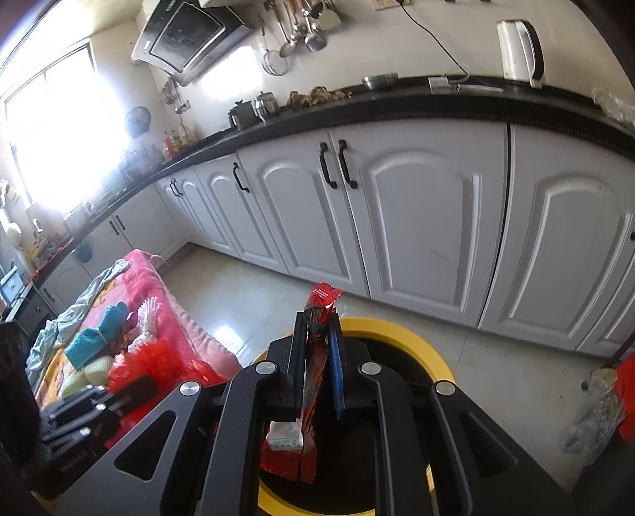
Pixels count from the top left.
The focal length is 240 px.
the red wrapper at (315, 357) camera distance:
0.112 m
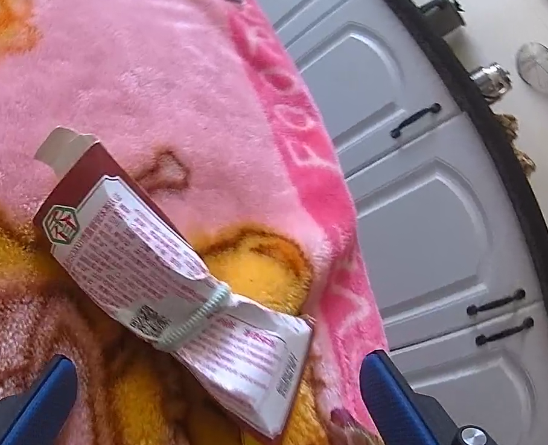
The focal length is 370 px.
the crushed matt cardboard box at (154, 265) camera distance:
0.113 m
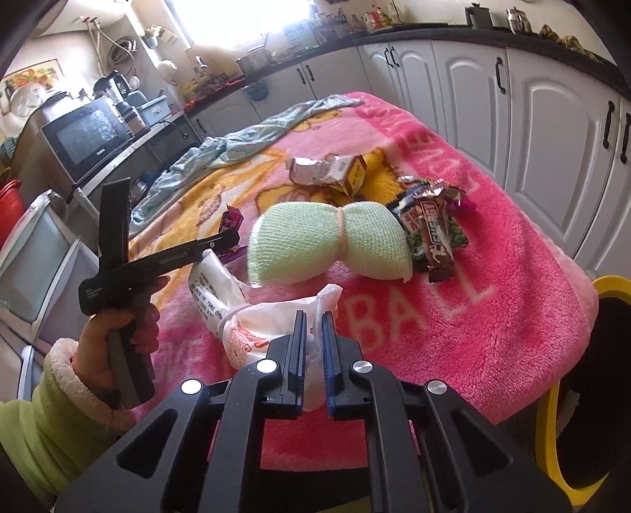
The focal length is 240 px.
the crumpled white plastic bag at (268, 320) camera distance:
0.138 m
